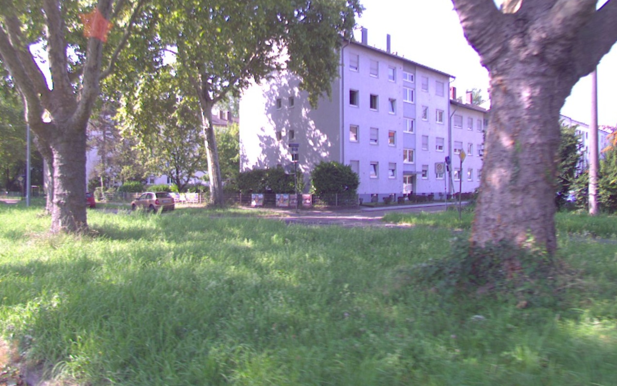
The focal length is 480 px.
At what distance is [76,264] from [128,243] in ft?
9.47

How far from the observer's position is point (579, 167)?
23.6 m

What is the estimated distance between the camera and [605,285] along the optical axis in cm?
447

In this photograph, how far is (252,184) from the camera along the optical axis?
3636 cm

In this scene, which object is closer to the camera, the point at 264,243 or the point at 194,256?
the point at 194,256

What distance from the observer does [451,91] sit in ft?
186

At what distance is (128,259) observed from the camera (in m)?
8.25

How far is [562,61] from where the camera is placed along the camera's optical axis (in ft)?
14.8

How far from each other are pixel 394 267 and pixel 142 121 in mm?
35437

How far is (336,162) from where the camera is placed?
122 feet

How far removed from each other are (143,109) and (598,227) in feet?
98.9

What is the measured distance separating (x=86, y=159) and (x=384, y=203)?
28.6 meters

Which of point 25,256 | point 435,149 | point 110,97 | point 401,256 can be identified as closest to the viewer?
point 401,256

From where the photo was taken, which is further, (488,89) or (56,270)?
(56,270)

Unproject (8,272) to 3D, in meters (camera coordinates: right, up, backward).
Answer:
(-4.86, -1.25, -7.70)

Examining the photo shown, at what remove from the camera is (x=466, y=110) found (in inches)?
2107

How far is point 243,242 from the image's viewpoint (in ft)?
35.0

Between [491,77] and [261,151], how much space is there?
127ft

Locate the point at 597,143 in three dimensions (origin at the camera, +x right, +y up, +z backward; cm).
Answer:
(1310, 218, -2226)

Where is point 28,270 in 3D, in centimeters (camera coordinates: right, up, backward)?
(-467, -126, -796)

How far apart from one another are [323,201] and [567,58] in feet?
96.1

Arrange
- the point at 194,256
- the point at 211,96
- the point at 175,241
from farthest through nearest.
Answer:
the point at 211,96 → the point at 175,241 → the point at 194,256

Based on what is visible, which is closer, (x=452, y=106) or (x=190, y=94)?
(x=190, y=94)
